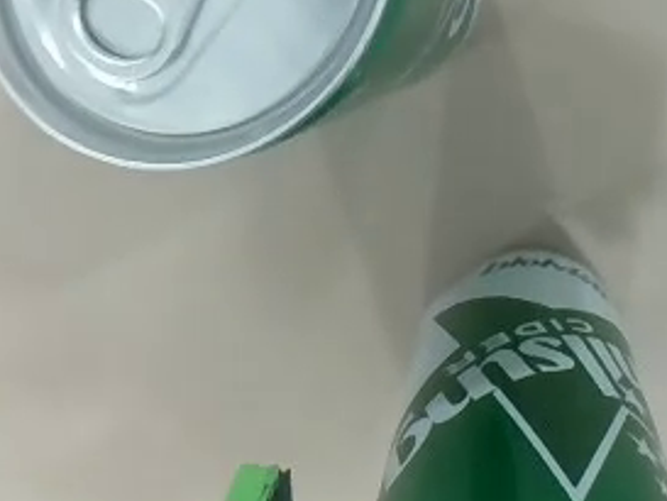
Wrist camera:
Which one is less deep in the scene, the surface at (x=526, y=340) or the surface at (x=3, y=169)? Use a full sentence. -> In the depth comparison of the surface at (x=526, y=340) and the surface at (x=3, y=169), the closer one is the surface at (x=526, y=340).
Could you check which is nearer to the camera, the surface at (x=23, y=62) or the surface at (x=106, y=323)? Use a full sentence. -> Between the surface at (x=23, y=62) and the surface at (x=106, y=323), the lens is nearest to the surface at (x=23, y=62).
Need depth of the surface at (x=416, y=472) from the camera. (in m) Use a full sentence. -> Seen from the camera, the surface at (x=416, y=472) lies at a depth of 0.126 m.
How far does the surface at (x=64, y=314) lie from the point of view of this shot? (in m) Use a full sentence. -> In this image, the depth of the surface at (x=64, y=314) is roughly 0.256 m.
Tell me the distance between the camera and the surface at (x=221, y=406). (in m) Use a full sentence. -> The distance from the camera to the surface at (x=221, y=406) is 0.252 m.
